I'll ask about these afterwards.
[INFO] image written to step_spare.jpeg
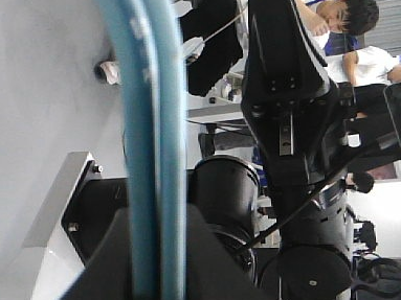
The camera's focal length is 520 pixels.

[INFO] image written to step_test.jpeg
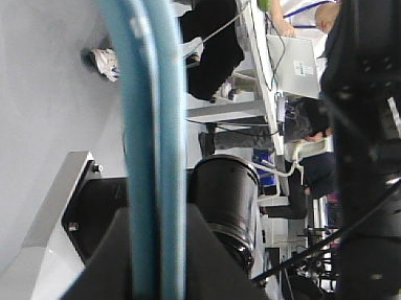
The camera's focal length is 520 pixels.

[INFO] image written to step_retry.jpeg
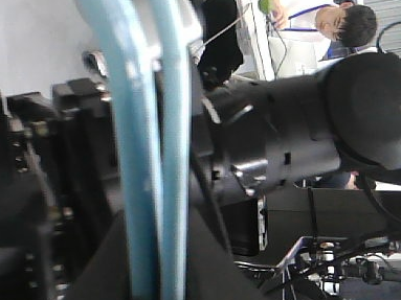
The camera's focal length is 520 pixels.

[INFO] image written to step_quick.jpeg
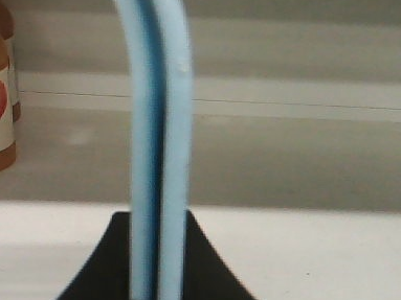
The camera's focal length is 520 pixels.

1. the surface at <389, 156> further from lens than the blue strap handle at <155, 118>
yes
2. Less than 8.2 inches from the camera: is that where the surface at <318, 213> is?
no
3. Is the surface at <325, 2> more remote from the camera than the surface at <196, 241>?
yes
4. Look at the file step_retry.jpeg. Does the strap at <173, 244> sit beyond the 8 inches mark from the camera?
no
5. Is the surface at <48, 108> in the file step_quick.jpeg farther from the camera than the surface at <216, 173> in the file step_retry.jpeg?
yes
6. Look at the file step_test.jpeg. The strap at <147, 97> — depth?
3.1 inches
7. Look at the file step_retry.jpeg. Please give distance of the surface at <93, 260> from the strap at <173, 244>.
0.7 inches
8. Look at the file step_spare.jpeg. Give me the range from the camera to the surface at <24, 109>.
71.9 inches
